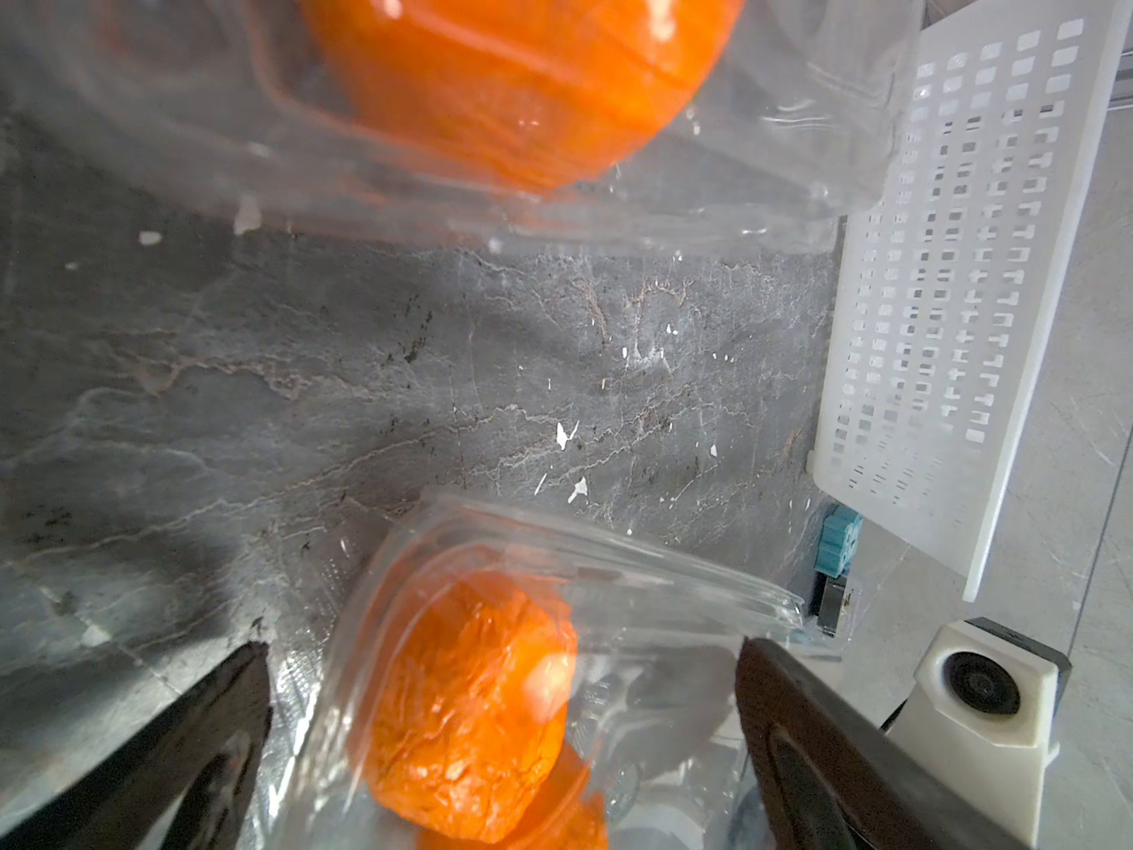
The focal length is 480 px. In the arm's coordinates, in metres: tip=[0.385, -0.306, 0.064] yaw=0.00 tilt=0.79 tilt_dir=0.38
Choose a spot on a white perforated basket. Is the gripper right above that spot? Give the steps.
White perforated basket: at (959, 252)
Where the gripper would land: (474, 650)
Gap right in the image ≈ 0.316 m
Gap up in the image ≈ 0.094 m
Image right, in the arm's axes = (cos(yaw), sin(yaw)) = (cos(0.00), sin(0.00)) = (1.000, 0.000)
Image up, in the arm's axes = (-sin(yaw), cos(yaw)) = (0.000, 1.000)
Move = gap right × image right + gap up × image up = 0.316 × (1.000, 0.000) + 0.094 × (0.000, 1.000) = (0.316, 0.094) m
Target = tip + move = (0.385, -0.306) + (0.316, 0.094) = (0.701, -0.212) m
Length of the move = √(0.316² + 0.094²) = 0.330 m
Lined up (within 0.02 m)? 0.330 ≥ 0.02, so no
